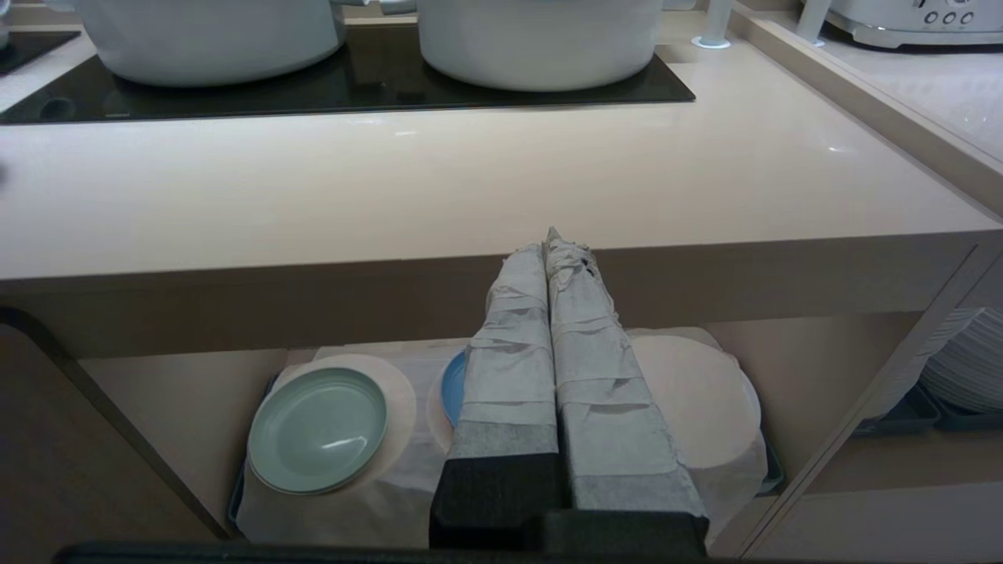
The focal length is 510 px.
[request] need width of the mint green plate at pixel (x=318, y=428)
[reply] Somewhere near 187mm.
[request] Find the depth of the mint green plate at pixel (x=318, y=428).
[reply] The depth is 722mm.
